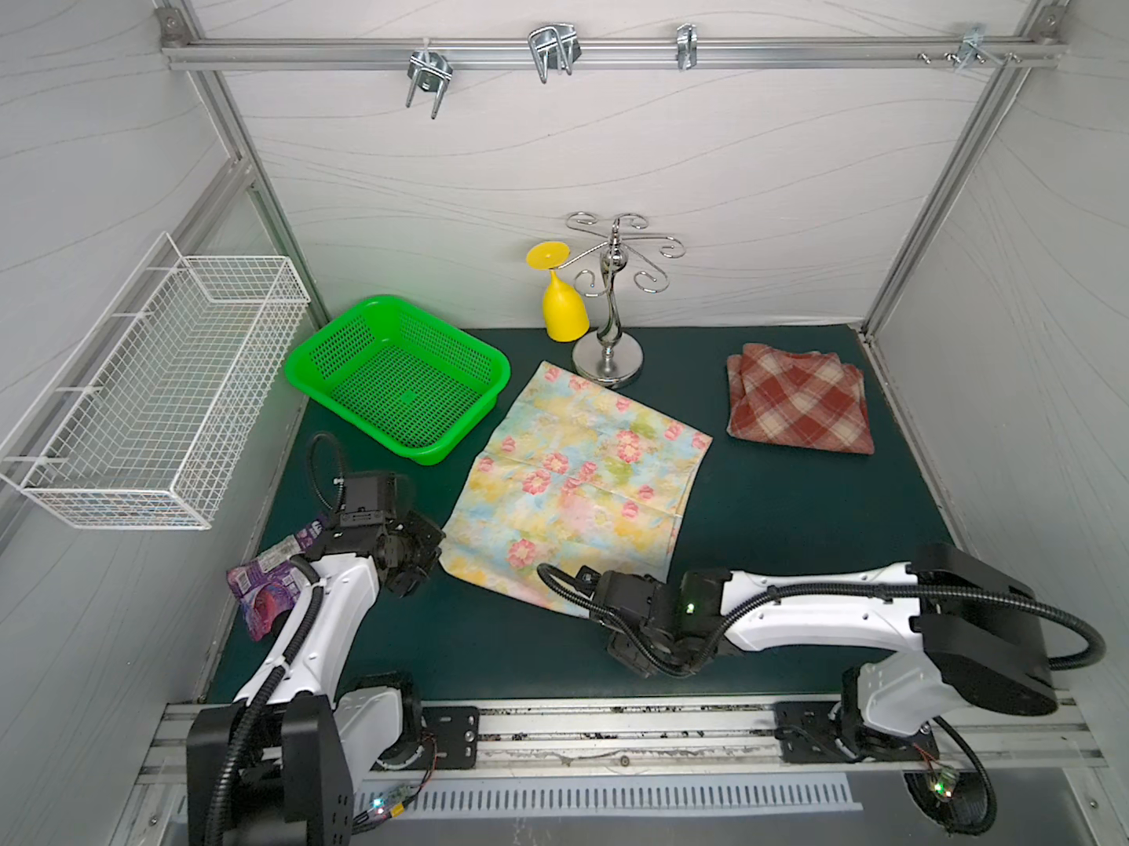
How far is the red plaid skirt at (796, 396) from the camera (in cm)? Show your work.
Opposite edges: (725, 387), (867, 406)
True size ≈ 26.7 cm
Size in the image = sqrt((867 - 725)^2 + (406 - 387)^2) = 143 px
Focal length ≈ 570 px
Distance = focal length * true size / size in the image = 570 * 26.7 / 143 = 106.4 cm
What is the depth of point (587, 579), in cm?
72.3
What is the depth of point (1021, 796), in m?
0.718
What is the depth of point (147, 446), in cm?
67.5
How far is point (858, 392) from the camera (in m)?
1.109
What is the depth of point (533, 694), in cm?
80.7
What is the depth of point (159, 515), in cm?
58.0
